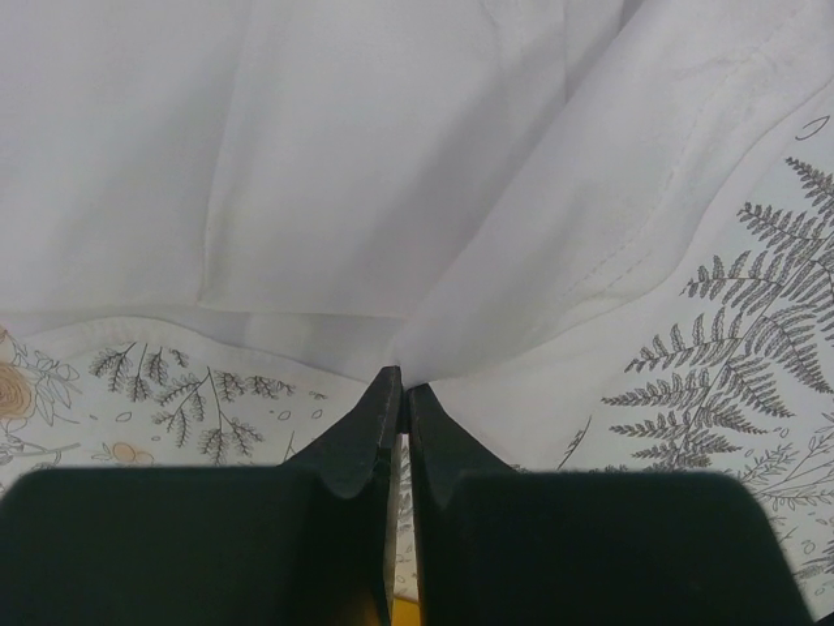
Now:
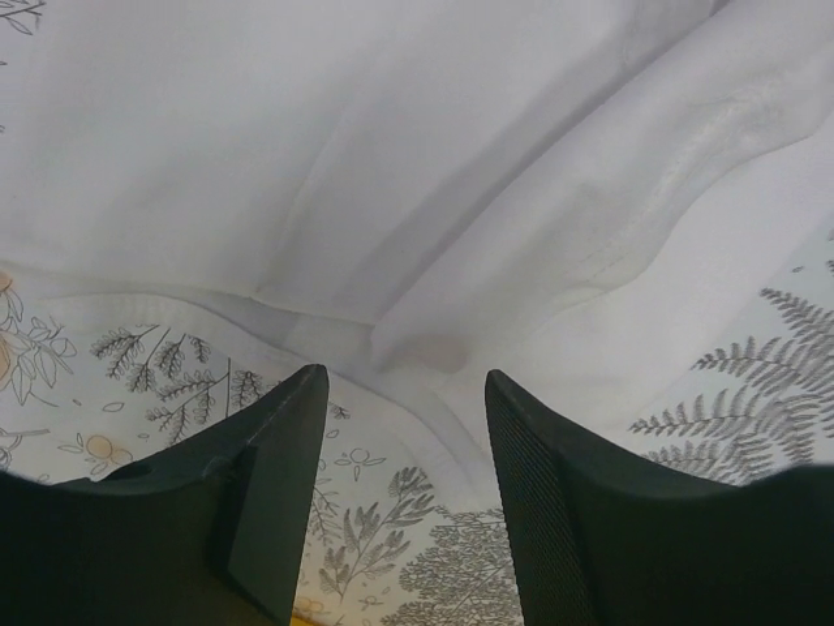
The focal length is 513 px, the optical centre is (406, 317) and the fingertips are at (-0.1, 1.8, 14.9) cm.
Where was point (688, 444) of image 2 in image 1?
[675, 375]
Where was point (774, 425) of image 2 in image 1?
[767, 343]
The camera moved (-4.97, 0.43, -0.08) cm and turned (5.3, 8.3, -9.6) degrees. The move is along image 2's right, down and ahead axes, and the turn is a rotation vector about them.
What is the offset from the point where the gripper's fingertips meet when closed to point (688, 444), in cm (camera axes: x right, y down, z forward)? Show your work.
Same point in image 1: (675, 375)
Lens distortion: small
Corrected for the turn = (675, 375) rotated by (-5.3, -8.3, 9.6) degrees = (574, 455)
Disparity in x = 574 - 688 = -114 px
Pixels from centre = 574 - 406 = 168 px
Depth = (focal length * move right - pixels from centre * move ahead) / disparity = (513 * (-4.97) - 168 * (-0.08)) / (-114) = (-2549.61 - (-13.44)) / (-114) = -2536.17 / (-114) = 22.2 cm
Right of the camera ≈ 12.3 cm
Down from the camera ≈ 5.6 cm
Offset = (right, down, depth) - fingertips = (12.3, 5.6, 22.2) - (-0.1, 1.8, 14.9) = (12.4, 3.8, 7.3) cm
Is that point where the fingertips would close? no
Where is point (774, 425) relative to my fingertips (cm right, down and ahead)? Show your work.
Same point in image 1: (767, 343)
Lens distortion: small
Corrected for the turn = (767, 343) rotated by (-5.3, -8.3, 9.6) degrees = (657, 437)
Disparity in x = 657 - 774 = -117 px
Pixels from centre = 657 - 406 = 251 px
Depth = (focal length * move right - pixels from centre * move ahead) / disparity = (513 * (-4.97) - 251 * (-0.08)) / (-117) = (-2549.61 - (-20.08)) / (-117) = -2529.53 / (-117) = 21.6 cm
Right of the camera ≈ 15.7 cm
Down from the camera ≈ 4.6 cm
Offset = (right, down, depth) - fingertips = (15.7, 4.6, 21.6) - (-0.1, 1.8, 14.9) = (15.8, 2.8, 6.7) cm
Is that point where the fingertips would close? no
